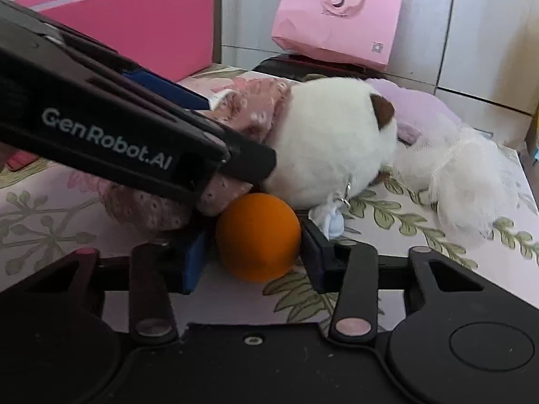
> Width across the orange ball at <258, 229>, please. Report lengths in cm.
3.3 cm
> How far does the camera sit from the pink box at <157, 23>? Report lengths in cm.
30.3 cm
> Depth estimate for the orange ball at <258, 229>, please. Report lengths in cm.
12.2 cm
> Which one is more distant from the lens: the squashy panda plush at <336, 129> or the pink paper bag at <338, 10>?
the pink paper bag
